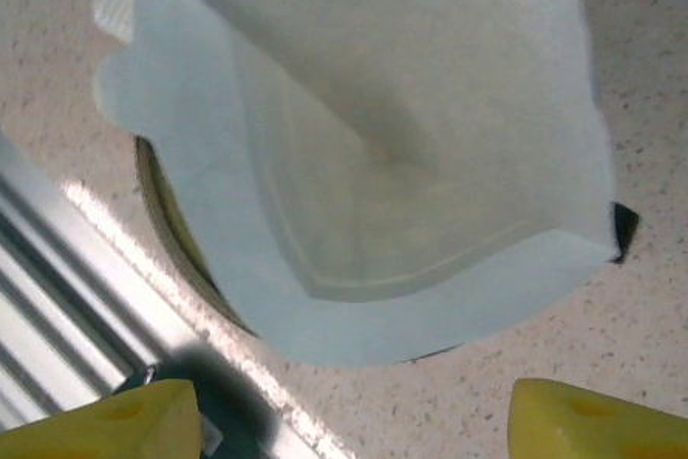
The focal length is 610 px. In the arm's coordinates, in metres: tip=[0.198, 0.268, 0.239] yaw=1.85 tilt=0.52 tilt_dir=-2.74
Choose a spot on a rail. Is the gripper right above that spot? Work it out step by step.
Rail: at (34, 258)
Where the gripper would land: (363, 358)
Offset right in the image ≈ -0.194 m
Offset up in the image ≈ 0.009 m
Image right, in the arm's axes = (cos(yaw), sin(yaw)) = (cos(1.85), sin(1.85)) = (-0.276, 0.961)
Image up, in the arm's axes = (-sin(yaw), cos(yaw)) = (-0.961, -0.276)
Move = offset right * image right + offset up * image up = -0.194 * (-0.276, 0.961) + 0.009 * (-0.961, -0.276) = (0.045, -0.189) m
Target = tip + move = (0.198, 0.268) + (0.045, -0.189) = (0.243, 0.079) m
Distance to move = sqrt(0.045^2 + (-0.189)^2) = 0.194 m
Lined up (within 0.02 m)? 0.194 >= 0.02, so no
